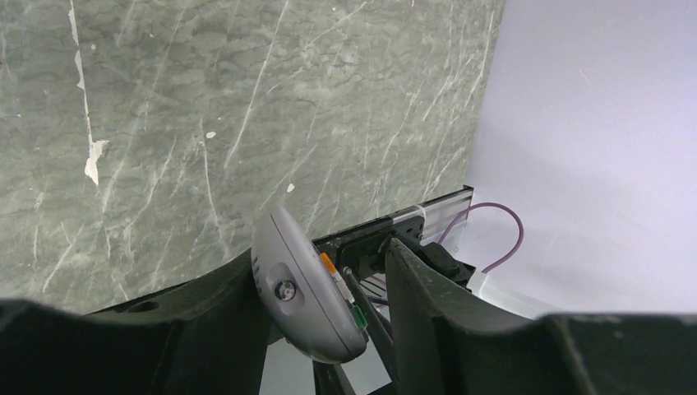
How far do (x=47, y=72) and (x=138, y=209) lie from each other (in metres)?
0.106

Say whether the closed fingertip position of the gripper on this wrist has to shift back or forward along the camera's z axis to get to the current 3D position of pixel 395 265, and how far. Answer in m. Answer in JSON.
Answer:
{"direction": "back", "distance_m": 0.018}

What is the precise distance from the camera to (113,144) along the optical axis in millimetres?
246

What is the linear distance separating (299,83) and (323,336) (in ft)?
0.963

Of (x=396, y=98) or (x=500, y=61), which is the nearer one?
(x=396, y=98)

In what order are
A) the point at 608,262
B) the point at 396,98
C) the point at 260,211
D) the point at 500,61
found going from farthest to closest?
the point at 500,61 → the point at 608,262 → the point at 396,98 → the point at 260,211

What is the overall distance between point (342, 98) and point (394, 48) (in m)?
0.100

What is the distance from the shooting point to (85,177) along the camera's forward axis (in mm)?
240

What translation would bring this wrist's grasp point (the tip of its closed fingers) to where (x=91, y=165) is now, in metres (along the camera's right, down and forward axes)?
(-0.169, -0.041, 0.091)

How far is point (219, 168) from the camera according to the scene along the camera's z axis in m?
0.310

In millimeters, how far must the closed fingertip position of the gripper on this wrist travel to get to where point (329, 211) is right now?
285

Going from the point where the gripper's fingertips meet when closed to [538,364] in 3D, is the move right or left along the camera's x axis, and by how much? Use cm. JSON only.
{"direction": "right", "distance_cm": 2.9}

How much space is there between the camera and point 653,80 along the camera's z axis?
499mm

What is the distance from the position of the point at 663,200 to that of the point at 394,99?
429 millimetres

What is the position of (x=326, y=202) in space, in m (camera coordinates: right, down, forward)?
(-0.025, 0.003, 0.425)

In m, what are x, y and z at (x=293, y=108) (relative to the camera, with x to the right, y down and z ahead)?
(-0.053, -0.089, 0.346)

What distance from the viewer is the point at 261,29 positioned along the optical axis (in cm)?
29.7

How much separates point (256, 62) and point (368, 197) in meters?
0.237

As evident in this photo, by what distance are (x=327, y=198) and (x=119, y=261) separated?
0.221 meters

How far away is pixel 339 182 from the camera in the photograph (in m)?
0.430

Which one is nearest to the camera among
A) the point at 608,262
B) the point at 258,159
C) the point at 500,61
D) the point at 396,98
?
the point at 258,159

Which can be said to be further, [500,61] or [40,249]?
[500,61]

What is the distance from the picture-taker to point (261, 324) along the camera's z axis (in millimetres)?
122

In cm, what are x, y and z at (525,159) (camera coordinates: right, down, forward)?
(32.1, -7.3, 63.6)

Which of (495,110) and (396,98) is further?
(495,110)

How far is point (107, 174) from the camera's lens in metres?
0.249

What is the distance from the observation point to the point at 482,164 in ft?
2.276
